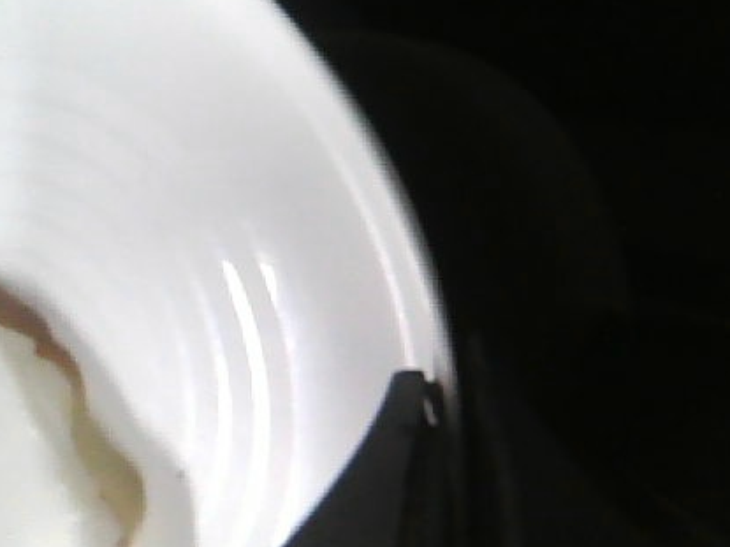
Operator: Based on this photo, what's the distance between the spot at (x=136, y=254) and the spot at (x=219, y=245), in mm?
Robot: approximately 15mm
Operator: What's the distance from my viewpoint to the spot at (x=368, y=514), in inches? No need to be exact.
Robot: approximately 3in
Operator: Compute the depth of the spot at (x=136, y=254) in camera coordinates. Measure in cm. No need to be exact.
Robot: approximately 14cm
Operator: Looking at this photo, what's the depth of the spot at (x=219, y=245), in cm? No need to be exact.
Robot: approximately 13cm
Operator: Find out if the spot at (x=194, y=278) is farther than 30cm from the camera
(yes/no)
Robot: no
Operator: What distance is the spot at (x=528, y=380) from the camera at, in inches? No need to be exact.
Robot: approximately 6in
